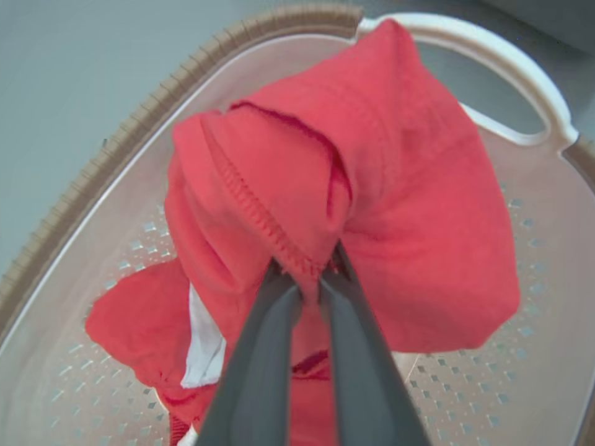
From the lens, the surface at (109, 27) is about 34.1cm away.
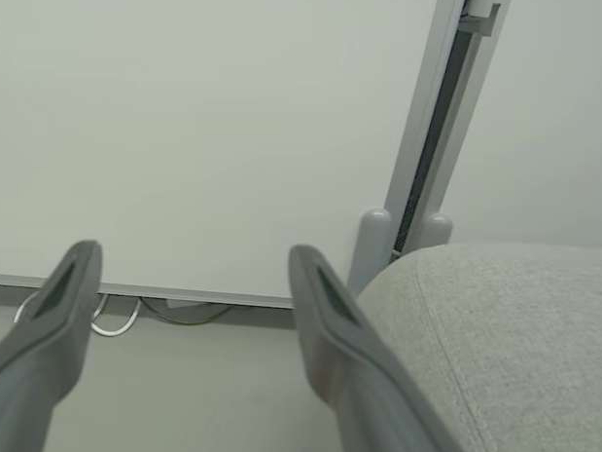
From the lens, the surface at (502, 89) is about 61.3cm away.
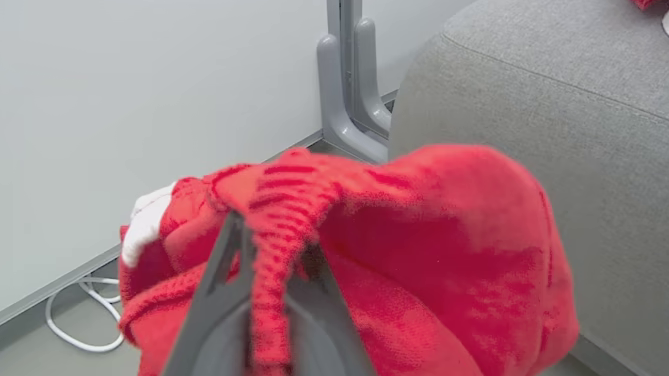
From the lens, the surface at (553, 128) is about 42.8cm away.
